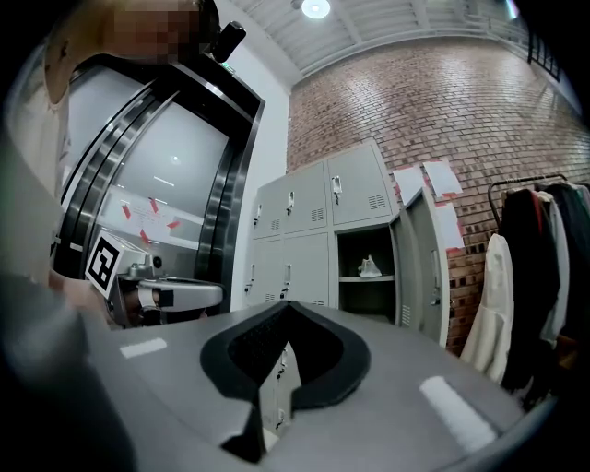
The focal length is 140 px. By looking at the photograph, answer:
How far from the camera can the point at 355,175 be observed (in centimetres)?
63.8

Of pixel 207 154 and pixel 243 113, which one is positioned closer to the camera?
pixel 207 154

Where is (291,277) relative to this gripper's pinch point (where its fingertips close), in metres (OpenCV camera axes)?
(-0.010, 0.171, 0.596)

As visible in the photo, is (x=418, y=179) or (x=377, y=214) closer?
(x=377, y=214)

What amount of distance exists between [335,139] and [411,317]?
1589 mm

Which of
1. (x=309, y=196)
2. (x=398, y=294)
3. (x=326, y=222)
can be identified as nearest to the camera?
(x=398, y=294)

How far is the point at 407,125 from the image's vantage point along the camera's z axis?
0.859 metres

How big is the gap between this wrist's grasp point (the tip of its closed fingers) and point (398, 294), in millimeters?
526

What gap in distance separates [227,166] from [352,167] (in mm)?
1060

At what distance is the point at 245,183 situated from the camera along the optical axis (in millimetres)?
1040

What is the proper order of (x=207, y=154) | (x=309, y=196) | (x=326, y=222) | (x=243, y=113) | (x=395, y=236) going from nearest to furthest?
(x=395, y=236), (x=326, y=222), (x=309, y=196), (x=207, y=154), (x=243, y=113)

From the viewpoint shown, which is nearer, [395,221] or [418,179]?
[395,221]

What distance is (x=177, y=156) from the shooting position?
2.562ft

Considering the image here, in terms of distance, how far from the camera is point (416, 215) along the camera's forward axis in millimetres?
327

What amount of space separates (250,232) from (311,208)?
0.499 m

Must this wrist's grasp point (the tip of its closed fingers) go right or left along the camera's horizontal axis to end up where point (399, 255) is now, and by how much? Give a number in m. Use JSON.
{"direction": "right", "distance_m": 0.398}

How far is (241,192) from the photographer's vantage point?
988 mm

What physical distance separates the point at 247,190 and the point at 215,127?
2.603ft

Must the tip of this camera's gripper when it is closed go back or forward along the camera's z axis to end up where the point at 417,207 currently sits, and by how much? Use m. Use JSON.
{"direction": "forward", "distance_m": 0.210}

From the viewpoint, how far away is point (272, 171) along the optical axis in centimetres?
134.5

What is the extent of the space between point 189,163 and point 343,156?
43.61 inches

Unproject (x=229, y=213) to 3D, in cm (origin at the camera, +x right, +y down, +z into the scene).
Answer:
(-45.1, -14.0, 89.6)

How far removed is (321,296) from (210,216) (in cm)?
94.3

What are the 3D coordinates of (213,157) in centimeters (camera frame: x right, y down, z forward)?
(-71.5, -67.3, 102.9)

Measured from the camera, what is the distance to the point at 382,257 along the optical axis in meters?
0.753

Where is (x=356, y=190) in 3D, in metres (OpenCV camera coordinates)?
(0.293, -0.208, 0.619)

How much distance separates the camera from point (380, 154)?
0.581m
